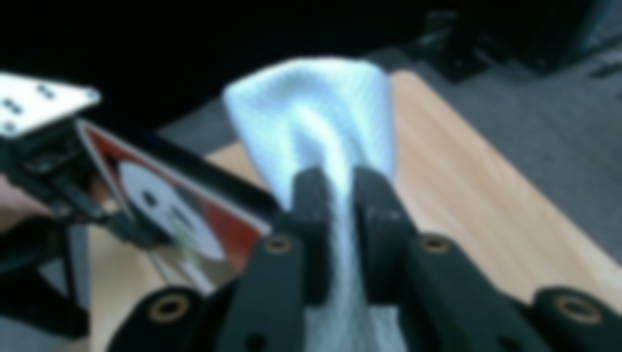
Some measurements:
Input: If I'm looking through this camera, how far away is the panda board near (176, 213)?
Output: 18.0 centimetres
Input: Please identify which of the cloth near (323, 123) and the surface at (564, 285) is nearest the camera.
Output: the cloth near (323, 123)
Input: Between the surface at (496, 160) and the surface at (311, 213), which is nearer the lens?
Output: the surface at (311, 213)
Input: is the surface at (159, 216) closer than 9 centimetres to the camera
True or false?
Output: false
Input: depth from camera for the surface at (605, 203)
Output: 99.9 centimetres
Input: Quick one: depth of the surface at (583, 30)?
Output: 113.1 centimetres
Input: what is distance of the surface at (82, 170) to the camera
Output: 27.0 centimetres
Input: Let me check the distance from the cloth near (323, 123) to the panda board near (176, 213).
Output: 11.3 centimetres
